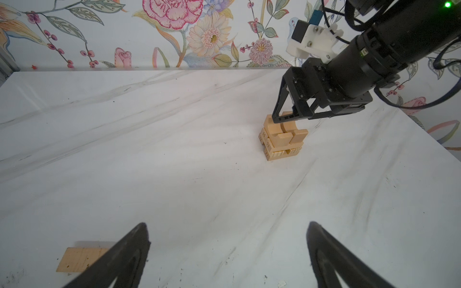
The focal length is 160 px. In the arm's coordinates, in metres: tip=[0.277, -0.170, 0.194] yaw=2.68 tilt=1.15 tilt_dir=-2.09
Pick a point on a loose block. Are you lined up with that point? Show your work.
Loose block: pixel (80, 259)
Spot straight below the gripper: (210, 261)
Gap right in the picture: about -0.169 m
Gap up in the picture: about 0.001 m
Picture right, in the arm's axes = (cos(yaw), sin(yaw)) = (cos(2.68), sin(2.68)) = (-0.895, 0.445)
Picture up, in the arm's axes = (-sin(yaw), cos(yaw)) = (-0.445, -0.895)
Move = gap right * picture right + gap up * picture up = -0.169 * (-0.895, 0.445) + 0.001 * (-0.445, -0.895) = (0.151, -0.076) m
Goal = tip + move = (0.277, -0.170) + (0.151, -0.076) = (0.428, -0.246) m
Length of the move = sqrt(0.151^2 + (-0.076)^2) = 0.169 m
Lined up (within 0.02 m)? 0.169 >= 0.02, so no
